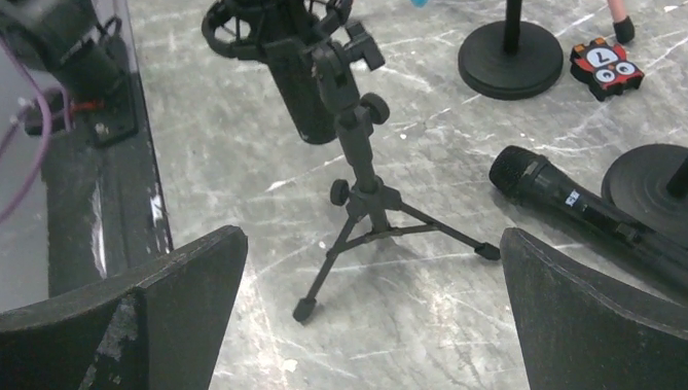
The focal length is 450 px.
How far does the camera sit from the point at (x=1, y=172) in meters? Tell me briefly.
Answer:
Roughly 0.557 m.
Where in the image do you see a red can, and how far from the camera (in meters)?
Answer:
The camera can't see the red can from here.
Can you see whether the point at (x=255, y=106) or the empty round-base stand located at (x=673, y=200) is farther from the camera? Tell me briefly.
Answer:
The point at (x=255, y=106) is deeper.
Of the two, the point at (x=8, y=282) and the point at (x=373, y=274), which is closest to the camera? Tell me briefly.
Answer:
The point at (x=373, y=274) is closer to the camera.
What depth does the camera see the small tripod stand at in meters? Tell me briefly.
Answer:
0.313 m or so.
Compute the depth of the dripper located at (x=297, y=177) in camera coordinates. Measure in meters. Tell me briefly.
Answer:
I can't spot any dripper.
